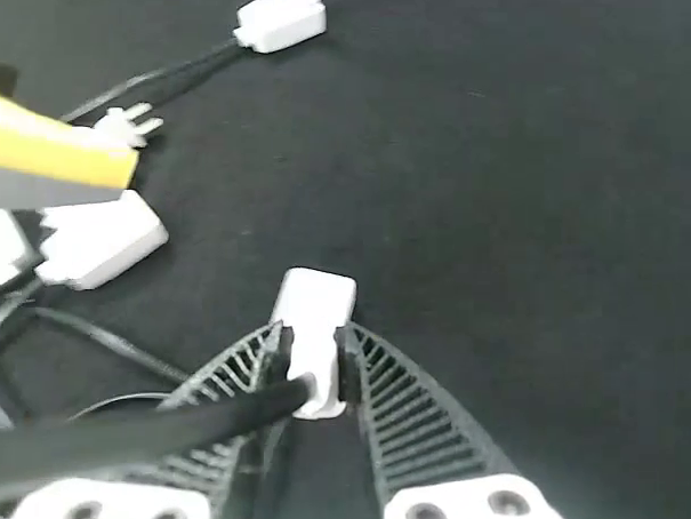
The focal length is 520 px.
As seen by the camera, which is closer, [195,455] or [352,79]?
[195,455]

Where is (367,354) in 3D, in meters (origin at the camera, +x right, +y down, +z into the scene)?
(0.005, 0.021, 0.117)

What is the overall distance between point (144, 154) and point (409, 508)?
0.27 m

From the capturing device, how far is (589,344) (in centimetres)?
24.3

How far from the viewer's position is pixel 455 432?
0.09 m

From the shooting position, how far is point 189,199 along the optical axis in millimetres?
279

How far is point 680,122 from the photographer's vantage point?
294mm

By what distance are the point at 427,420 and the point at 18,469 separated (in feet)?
0.21

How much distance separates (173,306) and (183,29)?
19.4 centimetres

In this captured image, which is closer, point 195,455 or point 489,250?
point 195,455

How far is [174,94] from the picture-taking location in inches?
12.30

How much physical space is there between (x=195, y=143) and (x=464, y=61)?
0.17m

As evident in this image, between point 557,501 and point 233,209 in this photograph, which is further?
point 233,209

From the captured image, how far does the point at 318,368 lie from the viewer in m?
0.12

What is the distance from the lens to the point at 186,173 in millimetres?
287

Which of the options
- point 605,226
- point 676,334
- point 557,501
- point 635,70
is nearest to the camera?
point 557,501

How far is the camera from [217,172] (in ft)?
0.94

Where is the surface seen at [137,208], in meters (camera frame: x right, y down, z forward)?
(-0.103, -0.025, 0.257)

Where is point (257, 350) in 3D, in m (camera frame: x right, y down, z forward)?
(-0.020, 0.020, 0.116)

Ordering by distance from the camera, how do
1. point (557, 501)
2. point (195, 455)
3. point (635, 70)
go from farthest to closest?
point (635, 70)
point (557, 501)
point (195, 455)

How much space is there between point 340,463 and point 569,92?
243 mm

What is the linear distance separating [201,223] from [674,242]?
0.24 m

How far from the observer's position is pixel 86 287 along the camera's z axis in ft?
0.83
